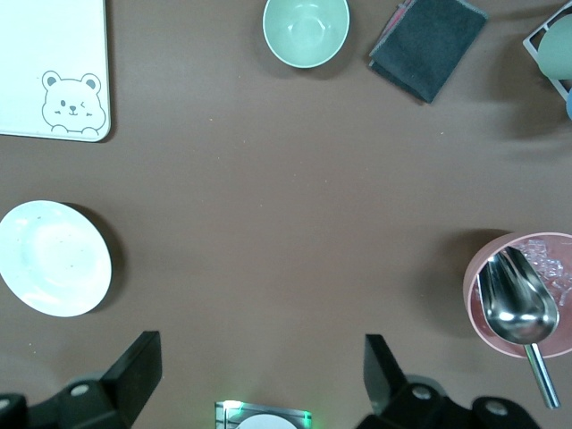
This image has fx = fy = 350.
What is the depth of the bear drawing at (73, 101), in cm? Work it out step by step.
Real span: about 8.8 cm
Edge pixels: (71, 132), (75, 79)
Span in the image = sqrt((75 - 71)^2 + (132 - 79)^2) = 53 px
Depth = focal length * real span / span in the image = 350 * 8.8 / 53 = 58.1 cm
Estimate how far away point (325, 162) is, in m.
0.572
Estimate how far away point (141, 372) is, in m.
0.129
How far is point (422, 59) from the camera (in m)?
0.507
